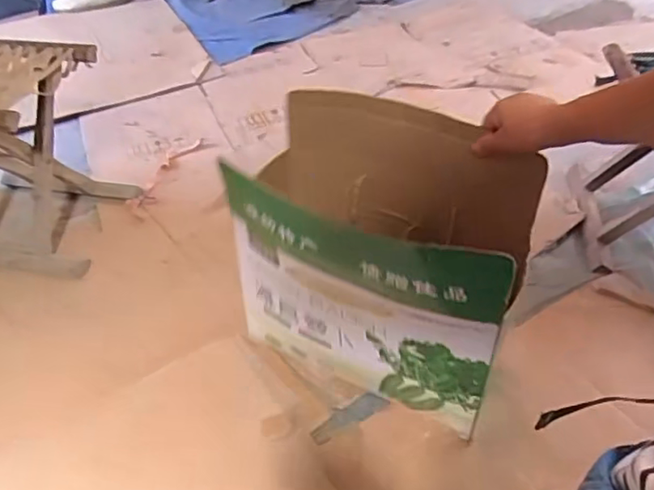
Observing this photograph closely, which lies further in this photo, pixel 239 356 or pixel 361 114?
pixel 239 356

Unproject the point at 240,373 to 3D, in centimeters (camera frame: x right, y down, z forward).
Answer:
(-12.6, 18.9, 85.1)

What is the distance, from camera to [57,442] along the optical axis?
2.574 ft

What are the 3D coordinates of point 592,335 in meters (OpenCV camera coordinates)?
(0.397, 0.135, 0.891)

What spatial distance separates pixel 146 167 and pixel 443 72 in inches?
30.27

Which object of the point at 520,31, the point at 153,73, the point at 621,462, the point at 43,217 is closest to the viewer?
the point at 621,462

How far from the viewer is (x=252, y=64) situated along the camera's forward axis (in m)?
1.555

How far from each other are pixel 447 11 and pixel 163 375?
1.401 metres

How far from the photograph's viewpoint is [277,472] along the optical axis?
73.8cm

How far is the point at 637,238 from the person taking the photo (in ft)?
3.286

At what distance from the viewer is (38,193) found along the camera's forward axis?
0.993 metres

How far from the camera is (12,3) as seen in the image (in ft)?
6.245

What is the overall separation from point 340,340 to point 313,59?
1.059 metres

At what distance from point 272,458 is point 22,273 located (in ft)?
1.889

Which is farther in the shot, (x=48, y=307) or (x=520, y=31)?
(x=520, y=31)

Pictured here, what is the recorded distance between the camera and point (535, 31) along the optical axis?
1626 millimetres

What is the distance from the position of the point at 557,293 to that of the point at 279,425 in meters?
0.492

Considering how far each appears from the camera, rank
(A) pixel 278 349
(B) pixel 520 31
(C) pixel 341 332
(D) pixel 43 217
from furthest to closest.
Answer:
(B) pixel 520 31 → (D) pixel 43 217 → (A) pixel 278 349 → (C) pixel 341 332

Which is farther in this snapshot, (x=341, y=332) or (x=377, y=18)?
(x=377, y=18)

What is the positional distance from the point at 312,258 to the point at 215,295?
0.384m

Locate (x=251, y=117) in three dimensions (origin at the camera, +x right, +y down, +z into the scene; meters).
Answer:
(-0.177, -0.297, 1.359)

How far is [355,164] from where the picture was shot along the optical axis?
2.606 ft

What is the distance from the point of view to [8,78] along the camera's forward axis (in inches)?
34.96
